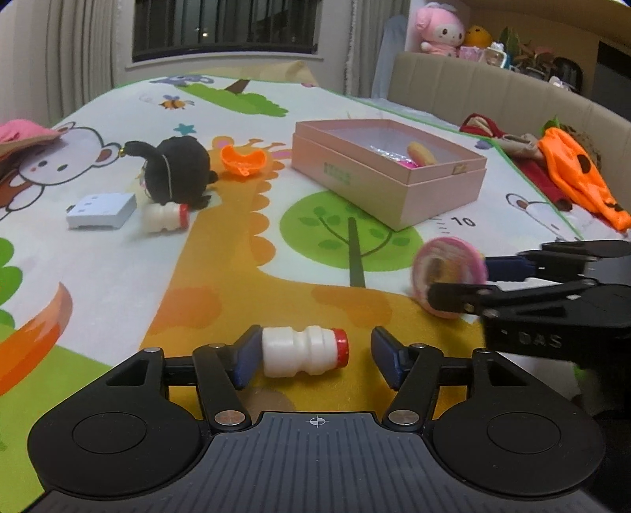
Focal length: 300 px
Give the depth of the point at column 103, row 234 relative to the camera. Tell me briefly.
24.0 cm.
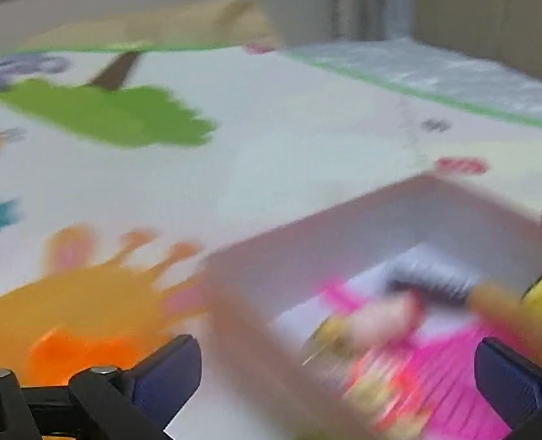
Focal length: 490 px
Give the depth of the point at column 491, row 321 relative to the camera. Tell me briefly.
23.9 cm.
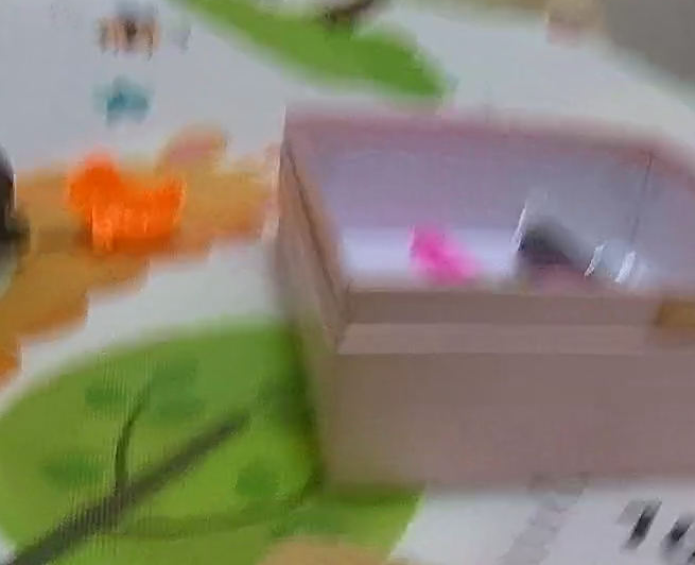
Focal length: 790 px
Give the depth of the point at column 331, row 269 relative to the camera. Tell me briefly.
21.3 cm.
